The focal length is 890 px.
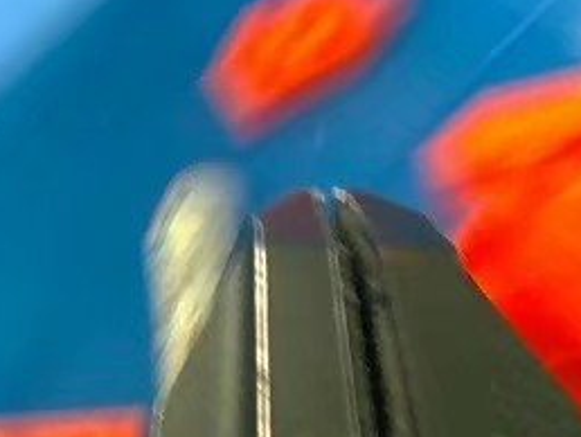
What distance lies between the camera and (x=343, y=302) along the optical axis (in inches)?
2.88

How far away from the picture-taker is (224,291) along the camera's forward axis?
0.077m

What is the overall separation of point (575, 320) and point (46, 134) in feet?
0.364

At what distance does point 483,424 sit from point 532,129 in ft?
0.283

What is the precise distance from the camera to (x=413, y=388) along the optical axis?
66 millimetres

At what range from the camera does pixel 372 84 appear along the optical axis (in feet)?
0.553

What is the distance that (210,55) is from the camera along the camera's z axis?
0.182m

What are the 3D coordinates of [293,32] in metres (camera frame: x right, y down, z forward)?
(0.001, -0.037, 0.176)

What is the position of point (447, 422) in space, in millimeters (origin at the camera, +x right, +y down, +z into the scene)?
(11, 14, 64)

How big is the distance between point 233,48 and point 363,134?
0.120 ft

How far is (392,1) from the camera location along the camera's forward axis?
0.584 feet

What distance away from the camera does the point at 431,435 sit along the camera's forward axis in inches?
2.48

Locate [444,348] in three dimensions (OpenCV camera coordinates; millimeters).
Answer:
(11, 10, 69)

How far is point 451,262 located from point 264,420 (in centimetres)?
2.3

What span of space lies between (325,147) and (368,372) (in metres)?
0.097

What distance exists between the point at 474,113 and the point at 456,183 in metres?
0.020

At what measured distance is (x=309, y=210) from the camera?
8.4cm

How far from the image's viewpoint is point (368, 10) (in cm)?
17.7
